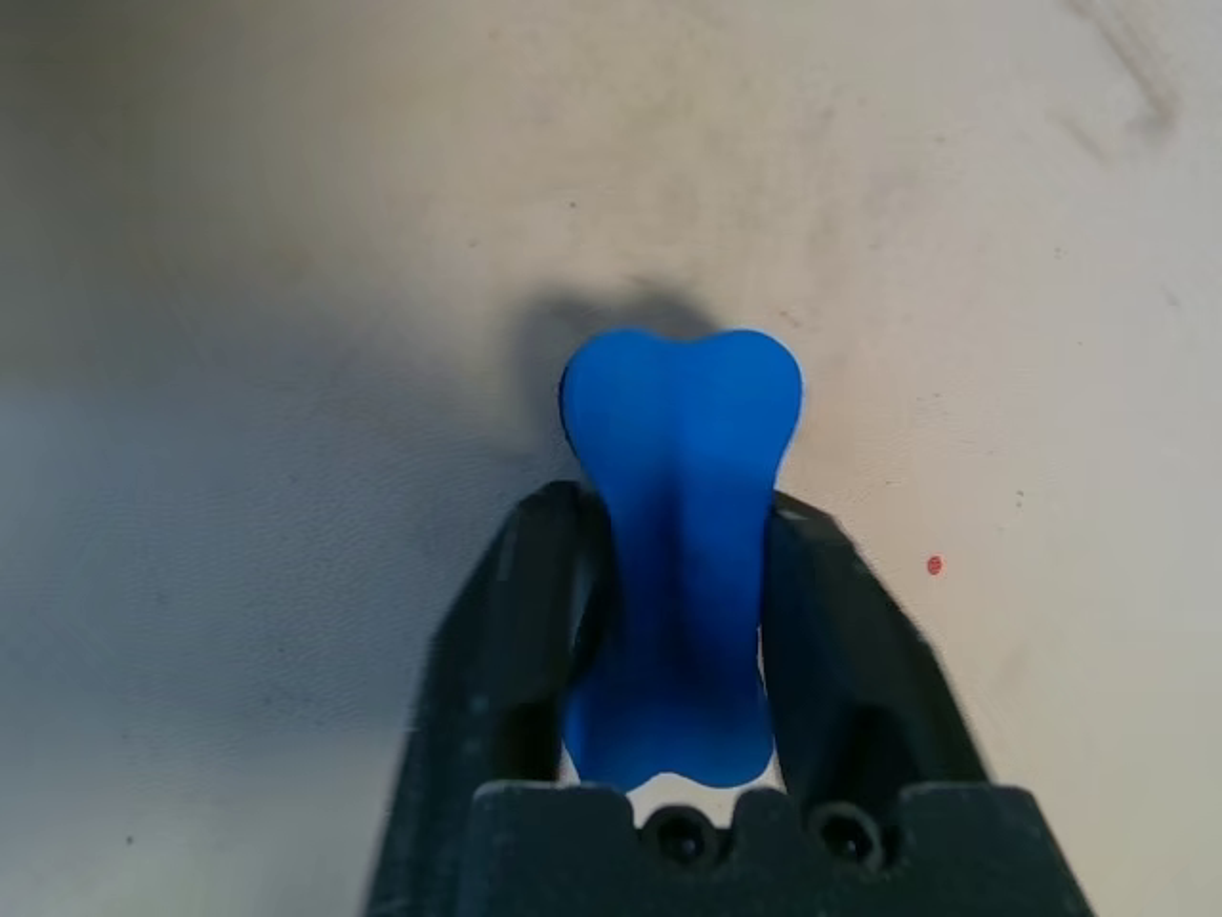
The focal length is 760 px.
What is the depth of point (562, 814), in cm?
6.1
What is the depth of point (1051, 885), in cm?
6.0
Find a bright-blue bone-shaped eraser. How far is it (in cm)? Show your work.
Position in the image: (676, 478)
Edge pixels: (680, 341), (680, 772)
Size in pixels = 772 - 341 = 431 px
True size: about 6.5 cm
Distance from the camera = focal length * true size / size in pixels = 760 * 6.5 / 431 = 11.5 cm
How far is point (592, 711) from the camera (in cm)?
11.4
